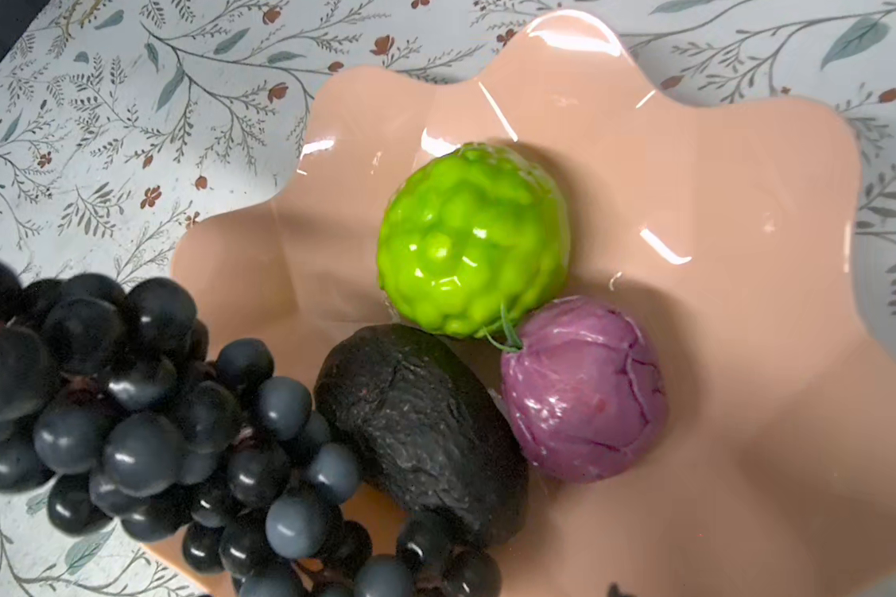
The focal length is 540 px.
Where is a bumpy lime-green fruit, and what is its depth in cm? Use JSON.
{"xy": [473, 240], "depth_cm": 17.3}
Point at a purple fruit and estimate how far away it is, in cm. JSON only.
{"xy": [584, 389], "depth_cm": 16.1}
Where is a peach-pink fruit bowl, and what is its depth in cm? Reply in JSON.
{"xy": [754, 351], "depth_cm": 17.2}
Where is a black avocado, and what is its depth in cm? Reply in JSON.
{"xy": [424, 425], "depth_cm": 17.5}
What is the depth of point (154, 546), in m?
0.179
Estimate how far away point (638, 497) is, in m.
0.181
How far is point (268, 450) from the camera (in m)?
0.157
